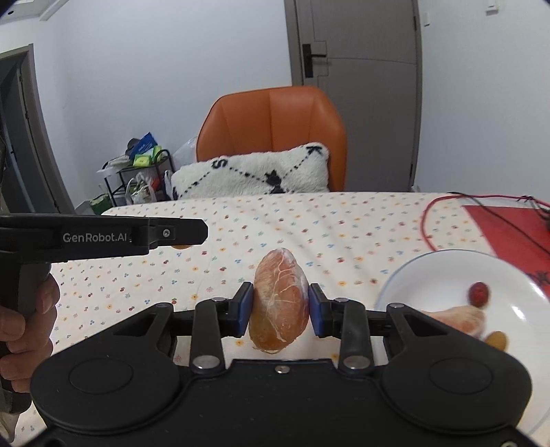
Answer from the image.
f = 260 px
Camera-wise, the spot at (338, 105) or the spot at (446, 182), which is closer? -> The spot at (446, 182).
Give the depth of the spot at (433, 47) relative to the camera. Write numbers in words. -> One hundred five centimetres.
Need depth of the spot at (433, 58) from the camera. Write numbers in words. -> One hundred nine centimetres.
From the camera, how far is the spot at (155, 140)? Write numbers in words. -> One hundred eighty-one centimetres.
Let me know the depth of the spot at (181, 322). Write numbers in words. -> Eight centimetres.
Depth to the spot at (392, 166), please. Write numbers in words. -> One hundred seventy-four centimetres.
How far would I have to move to get from the spot at (338, 105) to the spot at (433, 58) in a straight line? Write numbers in words. -> Seventy-four centimetres.
